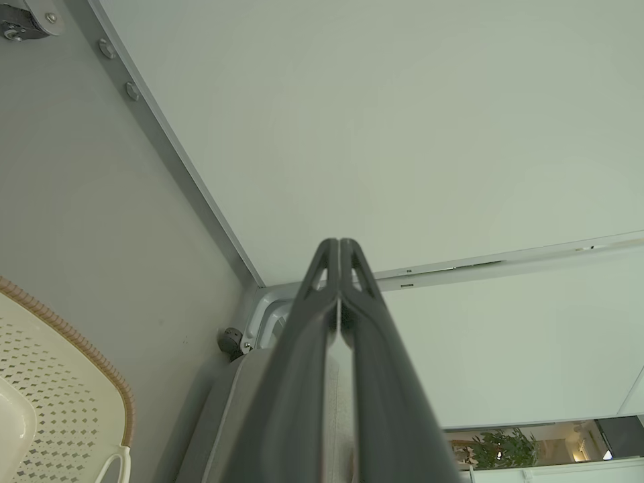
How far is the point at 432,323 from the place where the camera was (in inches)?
37.21

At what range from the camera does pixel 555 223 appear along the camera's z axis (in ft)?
2.311

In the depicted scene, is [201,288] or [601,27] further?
[201,288]

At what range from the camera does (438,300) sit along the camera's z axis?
0.881m

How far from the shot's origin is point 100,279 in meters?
0.528

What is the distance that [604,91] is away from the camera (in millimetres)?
519

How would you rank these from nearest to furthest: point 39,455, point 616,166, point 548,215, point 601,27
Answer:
point 39,455 < point 601,27 < point 616,166 < point 548,215

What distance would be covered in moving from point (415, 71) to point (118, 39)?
1.658 feet

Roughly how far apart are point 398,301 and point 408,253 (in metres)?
0.162

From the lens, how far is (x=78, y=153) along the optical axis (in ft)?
1.716

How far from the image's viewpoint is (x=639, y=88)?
0.508 meters

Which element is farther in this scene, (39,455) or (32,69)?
(32,69)

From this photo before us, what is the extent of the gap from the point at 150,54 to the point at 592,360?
1.399 m

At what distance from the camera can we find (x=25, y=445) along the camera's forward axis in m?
0.368

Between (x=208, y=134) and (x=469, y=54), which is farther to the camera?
(x=208, y=134)

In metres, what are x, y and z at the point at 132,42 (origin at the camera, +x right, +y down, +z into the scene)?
(-0.321, -0.337, 0.543)

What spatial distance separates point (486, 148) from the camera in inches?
24.13

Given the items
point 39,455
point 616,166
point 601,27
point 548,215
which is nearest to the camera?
point 39,455

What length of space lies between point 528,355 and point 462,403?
362mm

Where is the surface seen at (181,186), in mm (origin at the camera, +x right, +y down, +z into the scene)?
(-323, -128, 762)

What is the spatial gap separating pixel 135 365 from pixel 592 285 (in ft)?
3.346

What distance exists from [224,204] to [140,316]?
11.35 inches

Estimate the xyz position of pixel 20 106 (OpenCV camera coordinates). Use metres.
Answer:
(-0.423, -0.189, 0.446)
